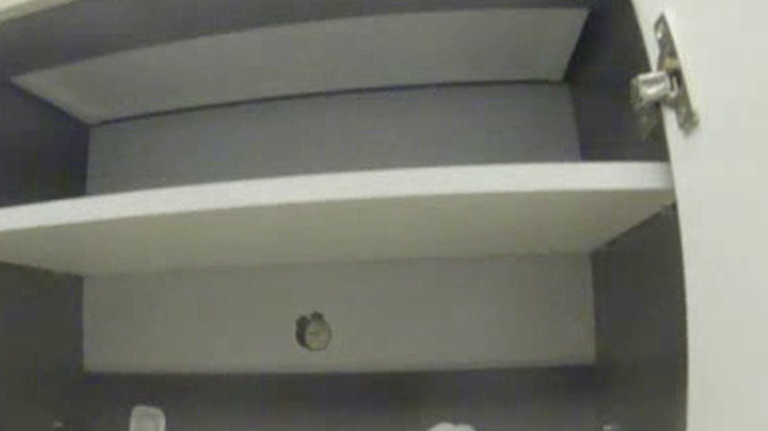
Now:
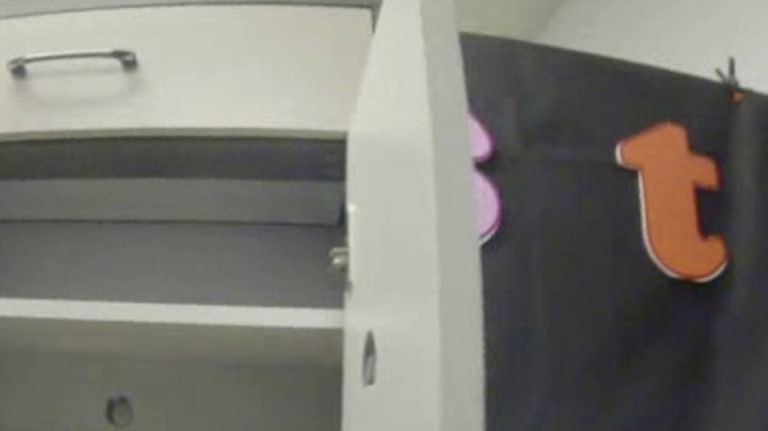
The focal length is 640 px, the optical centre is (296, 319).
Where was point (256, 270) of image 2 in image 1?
[481, 135]
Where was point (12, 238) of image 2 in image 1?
[157, 134]
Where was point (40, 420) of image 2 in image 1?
[214, 351]
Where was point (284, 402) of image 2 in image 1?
[523, 301]
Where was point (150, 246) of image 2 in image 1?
[331, 126]
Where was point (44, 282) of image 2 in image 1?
[203, 182]
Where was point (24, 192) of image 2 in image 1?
[164, 69]
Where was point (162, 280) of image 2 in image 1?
[353, 165]
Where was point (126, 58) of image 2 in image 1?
out of view
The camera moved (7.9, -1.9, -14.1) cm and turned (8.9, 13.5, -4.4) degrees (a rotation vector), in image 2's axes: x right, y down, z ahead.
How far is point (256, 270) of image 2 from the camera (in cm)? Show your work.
In image 1: (481, 135)
Lens distortion: too large to triangulate
Estimated depth ~ 72.7 cm
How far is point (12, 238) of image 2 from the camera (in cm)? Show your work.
In image 1: (157, 134)
Lens distortion: too large to triangulate
Estimated depth ~ 72.7 cm
